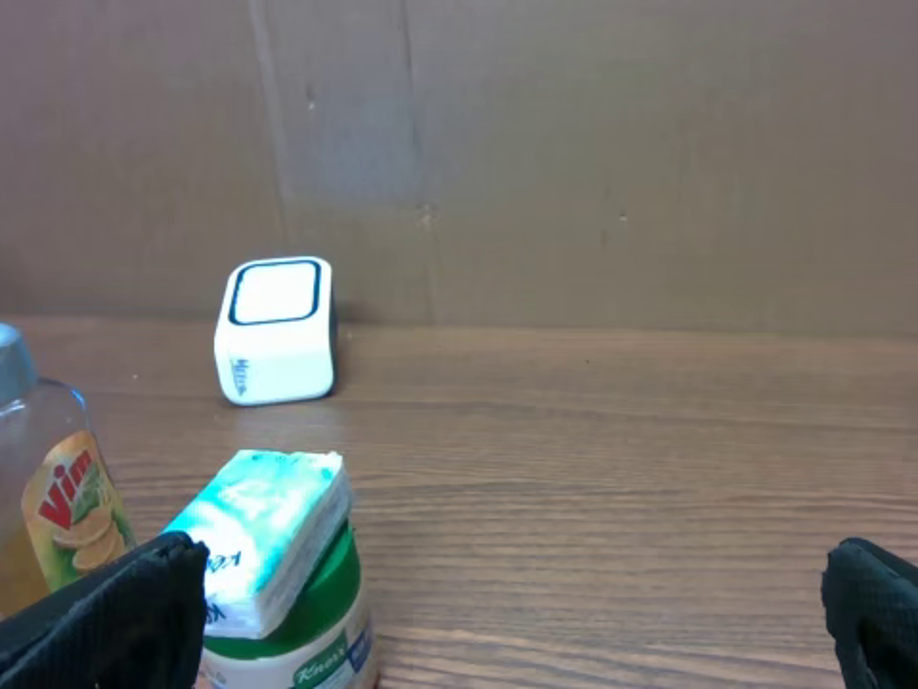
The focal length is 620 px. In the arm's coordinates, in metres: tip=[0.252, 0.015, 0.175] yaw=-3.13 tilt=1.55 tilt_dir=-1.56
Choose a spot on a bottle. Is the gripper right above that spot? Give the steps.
Bottle: pixel (23, 479)
Where the gripper would land: below the image
Gap right in the image ≈ -0.209 m
Gap up in the image ≈ 0.132 m
Image right, in the arm's axes = (cos(yaw), sin(yaw)) = (cos(-3.13), sin(-3.13)) = (-1.000, -0.012)
Image up, in the arm's axes = (-sin(yaw), cos(yaw)) = (0.012, -1.000)
Move = gap right × image right + gap up × image up = -0.209 × (-1.000, -0.012) + 0.132 × (0.012, -1.000) = (0.211, -0.129) m
New position = tip + move = (0.252, 0.015) + (0.211, -0.129) = (0.463, -0.114) m
Distance to move = √(0.211² + (-0.129)²) = 0.247 m
Lined up (within 0.02 m)? 0.247 ≥ 0.02, so no
